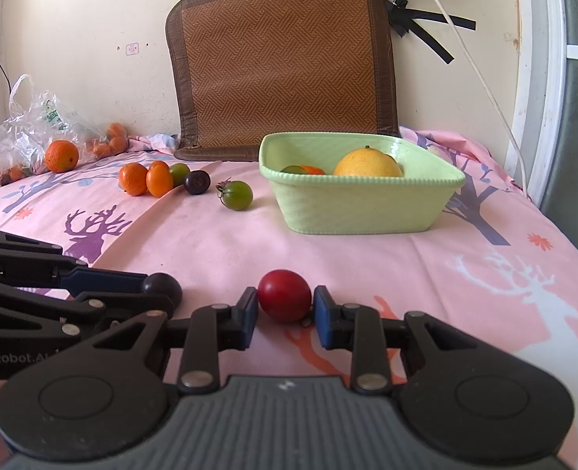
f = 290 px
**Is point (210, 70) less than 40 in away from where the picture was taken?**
yes

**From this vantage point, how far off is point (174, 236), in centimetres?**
It's roughly 23.5 cm from the lens.

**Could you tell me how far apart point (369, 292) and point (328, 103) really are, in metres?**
approx 0.376 m

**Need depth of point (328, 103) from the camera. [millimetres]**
Depth: 456 mm.

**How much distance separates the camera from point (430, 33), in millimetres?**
380 mm, roughly.

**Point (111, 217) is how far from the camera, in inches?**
Looks like 10.4 in.

